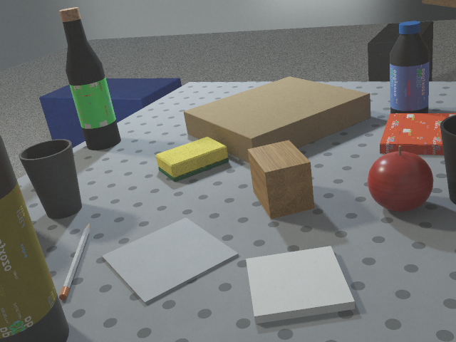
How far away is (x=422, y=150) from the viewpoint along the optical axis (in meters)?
0.68

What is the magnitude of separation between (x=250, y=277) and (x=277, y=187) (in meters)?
0.13

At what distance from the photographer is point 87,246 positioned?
23.28 inches

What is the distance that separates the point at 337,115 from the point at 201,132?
0.22 m

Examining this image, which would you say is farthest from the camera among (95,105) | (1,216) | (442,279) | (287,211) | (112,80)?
(112,80)

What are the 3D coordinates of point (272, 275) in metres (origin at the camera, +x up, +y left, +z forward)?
(-0.098, -0.042, 0.478)

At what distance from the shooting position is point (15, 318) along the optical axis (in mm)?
401

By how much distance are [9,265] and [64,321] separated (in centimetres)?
9.1

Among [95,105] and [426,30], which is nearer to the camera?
[95,105]

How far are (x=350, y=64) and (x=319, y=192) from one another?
3154 millimetres

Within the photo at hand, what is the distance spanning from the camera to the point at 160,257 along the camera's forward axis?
54.2 cm

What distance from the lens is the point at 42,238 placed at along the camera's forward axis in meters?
0.62

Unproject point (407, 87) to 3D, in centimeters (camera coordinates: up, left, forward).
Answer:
(12.7, -27.3, 77.6)

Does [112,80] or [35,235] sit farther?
[112,80]

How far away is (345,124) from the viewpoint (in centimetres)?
80.0

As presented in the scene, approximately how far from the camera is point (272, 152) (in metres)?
0.61

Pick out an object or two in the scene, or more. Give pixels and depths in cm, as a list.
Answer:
- bottle (88, 85): 83.1 cm
- box (278, 115): 78.0 cm

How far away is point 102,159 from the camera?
836 millimetres
